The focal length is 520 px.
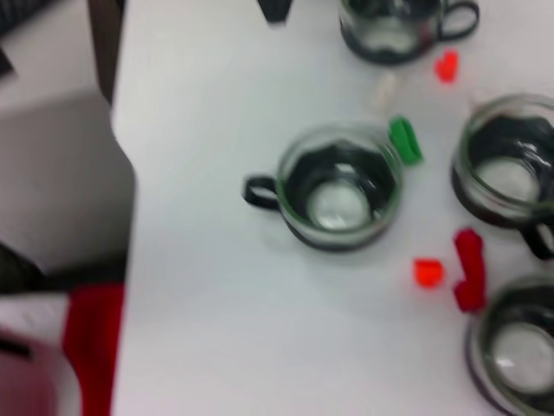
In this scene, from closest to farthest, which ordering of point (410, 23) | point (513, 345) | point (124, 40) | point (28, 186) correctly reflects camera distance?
point (513, 345) → point (410, 23) → point (124, 40) → point (28, 186)

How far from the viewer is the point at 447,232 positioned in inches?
13.33

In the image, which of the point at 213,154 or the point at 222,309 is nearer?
the point at 222,309

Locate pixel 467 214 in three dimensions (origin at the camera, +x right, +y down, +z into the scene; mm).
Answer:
(120, 3, 343)

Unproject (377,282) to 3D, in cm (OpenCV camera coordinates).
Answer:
(6.0, 4.6, 33.0)

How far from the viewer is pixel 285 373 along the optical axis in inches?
12.34

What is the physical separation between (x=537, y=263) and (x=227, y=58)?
27.0cm

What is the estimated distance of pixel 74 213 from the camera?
893mm

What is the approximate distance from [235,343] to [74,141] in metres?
0.522

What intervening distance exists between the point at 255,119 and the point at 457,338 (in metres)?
0.206

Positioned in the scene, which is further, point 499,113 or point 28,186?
point 28,186

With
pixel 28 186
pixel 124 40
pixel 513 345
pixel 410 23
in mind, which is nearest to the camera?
pixel 513 345

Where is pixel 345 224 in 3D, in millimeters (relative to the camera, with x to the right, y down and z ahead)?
(42, 10, 348)

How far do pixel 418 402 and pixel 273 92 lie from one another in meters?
0.238

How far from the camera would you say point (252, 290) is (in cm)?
33.6

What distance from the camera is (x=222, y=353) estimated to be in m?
0.322

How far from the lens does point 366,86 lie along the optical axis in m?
0.394

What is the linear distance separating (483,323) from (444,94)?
0.575 ft

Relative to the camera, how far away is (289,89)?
400mm

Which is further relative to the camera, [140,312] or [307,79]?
[307,79]

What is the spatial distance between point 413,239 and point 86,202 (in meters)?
0.672

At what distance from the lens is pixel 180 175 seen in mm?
379

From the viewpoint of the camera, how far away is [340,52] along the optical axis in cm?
41.0
